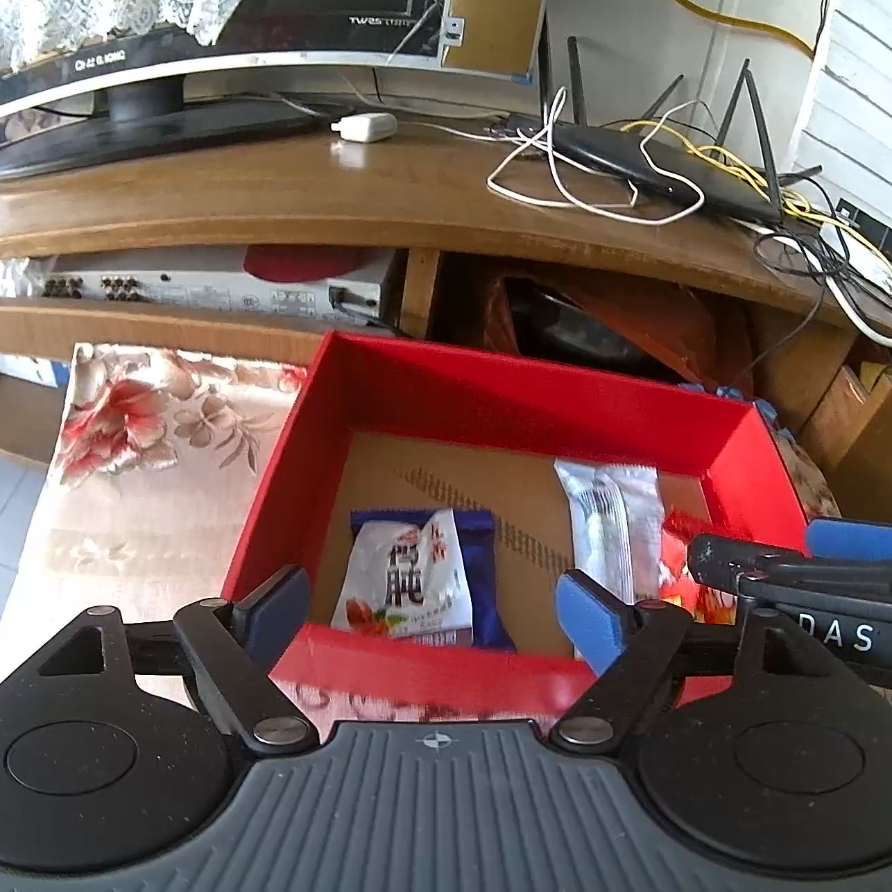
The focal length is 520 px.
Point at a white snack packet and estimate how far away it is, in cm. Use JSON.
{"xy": [404, 586], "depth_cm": 23.3}
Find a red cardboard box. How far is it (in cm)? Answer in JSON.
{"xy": [389, 424], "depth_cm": 33.4}
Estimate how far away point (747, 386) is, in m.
0.500
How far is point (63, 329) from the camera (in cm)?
33.2
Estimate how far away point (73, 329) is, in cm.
33.1
